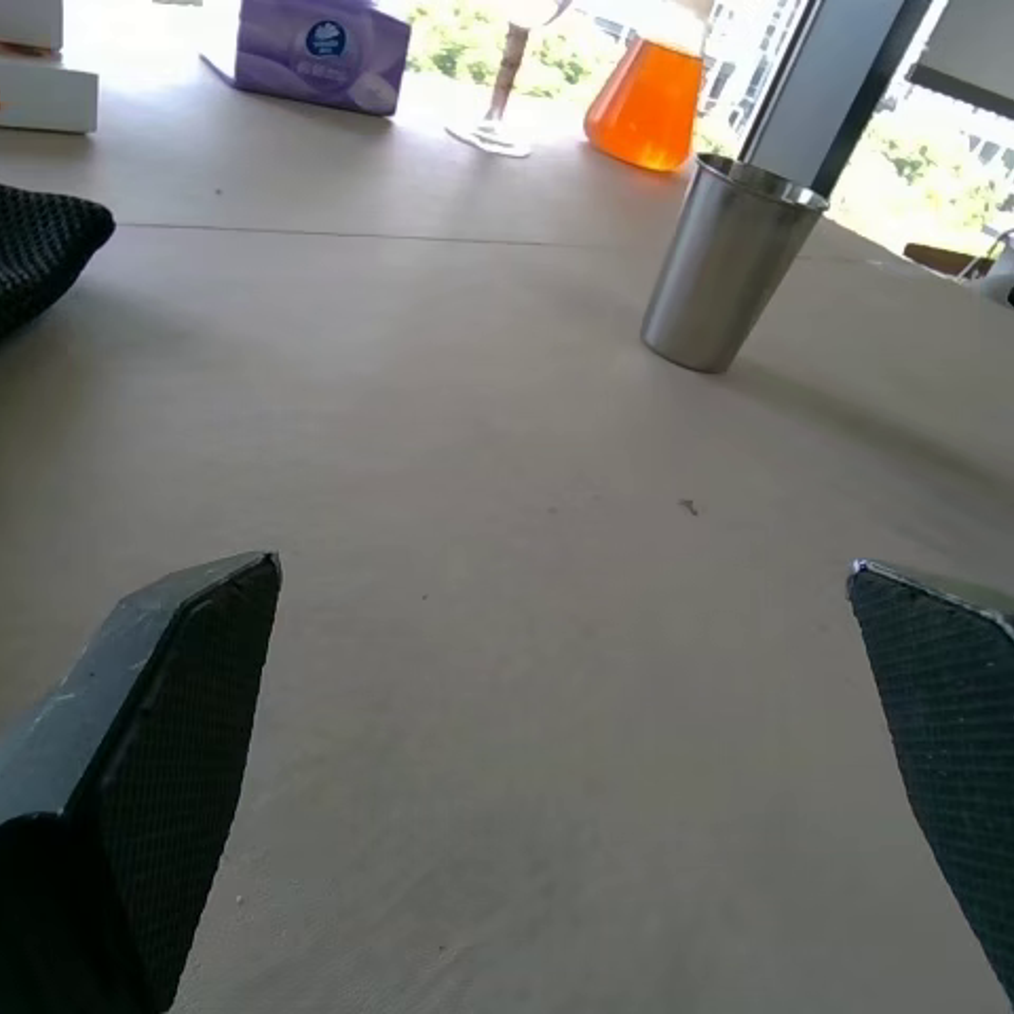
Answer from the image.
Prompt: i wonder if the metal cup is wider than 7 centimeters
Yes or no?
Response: No.

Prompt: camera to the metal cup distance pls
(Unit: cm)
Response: Approx. 35.2 centimeters.

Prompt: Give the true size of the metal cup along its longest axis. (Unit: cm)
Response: Approx. 9.5 centimeters.

